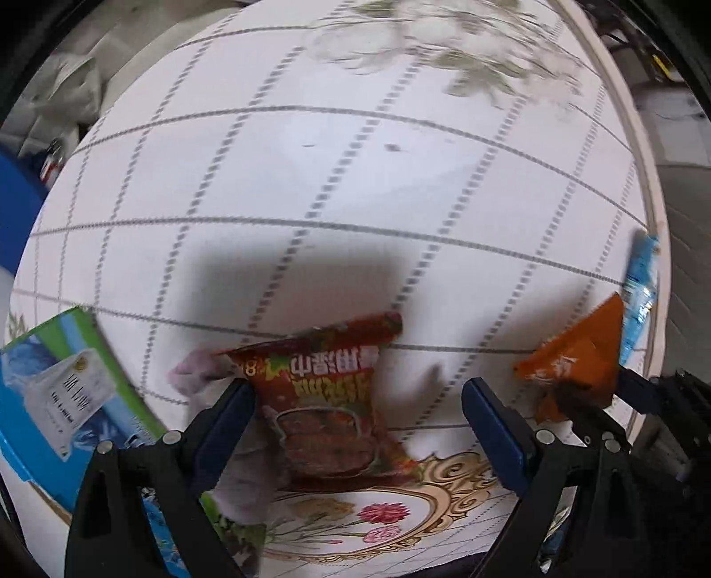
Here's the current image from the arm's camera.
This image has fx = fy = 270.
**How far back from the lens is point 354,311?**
Around 124 millimetres.

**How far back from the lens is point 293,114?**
Around 98 millimetres.

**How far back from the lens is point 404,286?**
Around 121 millimetres.

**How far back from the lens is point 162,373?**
Around 132 millimetres.

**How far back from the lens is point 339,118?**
Around 99 millimetres.

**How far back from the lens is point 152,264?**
Around 115 millimetres.

